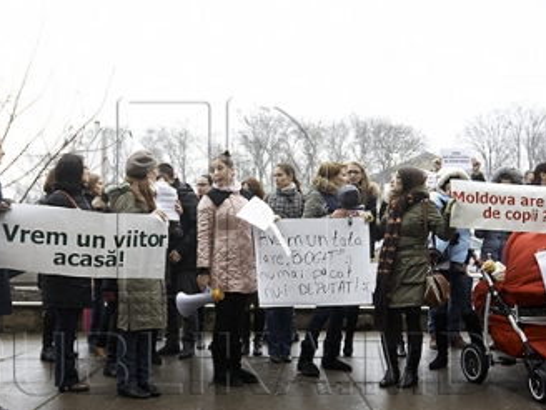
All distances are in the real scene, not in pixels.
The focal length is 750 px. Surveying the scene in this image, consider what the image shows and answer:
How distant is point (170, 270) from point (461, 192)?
320cm

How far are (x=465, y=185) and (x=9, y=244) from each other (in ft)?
12.9

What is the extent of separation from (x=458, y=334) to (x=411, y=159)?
46017 mm

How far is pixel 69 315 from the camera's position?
6156 millimetres

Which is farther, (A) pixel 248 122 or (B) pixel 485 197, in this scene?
(A) pixel 248 122

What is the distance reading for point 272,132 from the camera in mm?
52307

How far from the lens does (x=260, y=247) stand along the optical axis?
22.8ft

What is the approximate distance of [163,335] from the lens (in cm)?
920

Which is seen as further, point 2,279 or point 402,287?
point 402,287

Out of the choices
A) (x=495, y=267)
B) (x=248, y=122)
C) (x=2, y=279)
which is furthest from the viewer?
(x=248, y=122)

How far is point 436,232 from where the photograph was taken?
6634 mm

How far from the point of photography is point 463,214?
6783 mm

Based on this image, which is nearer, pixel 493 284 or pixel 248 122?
pixel 493 284

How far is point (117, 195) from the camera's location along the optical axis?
626cm

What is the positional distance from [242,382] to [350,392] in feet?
3.22

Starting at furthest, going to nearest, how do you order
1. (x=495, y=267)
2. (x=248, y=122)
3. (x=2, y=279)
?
(x=248, y=122)
(x=495, y=267)
(x=2, y=279)

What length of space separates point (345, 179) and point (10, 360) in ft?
13.6

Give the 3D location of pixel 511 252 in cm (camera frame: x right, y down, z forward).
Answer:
(206, 41, 654)

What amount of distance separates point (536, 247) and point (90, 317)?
5.10m

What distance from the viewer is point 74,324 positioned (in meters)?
6.27

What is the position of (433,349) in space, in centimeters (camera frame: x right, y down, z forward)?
(190, 171, 889)

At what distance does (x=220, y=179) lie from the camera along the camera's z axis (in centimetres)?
667

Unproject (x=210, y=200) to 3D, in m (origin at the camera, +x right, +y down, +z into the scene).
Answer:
(-0.55, -0.03, 6.57)
